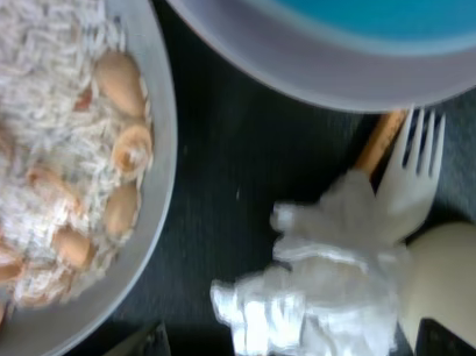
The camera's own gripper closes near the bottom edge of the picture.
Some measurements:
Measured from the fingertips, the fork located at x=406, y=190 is 7.8 centimetres away.
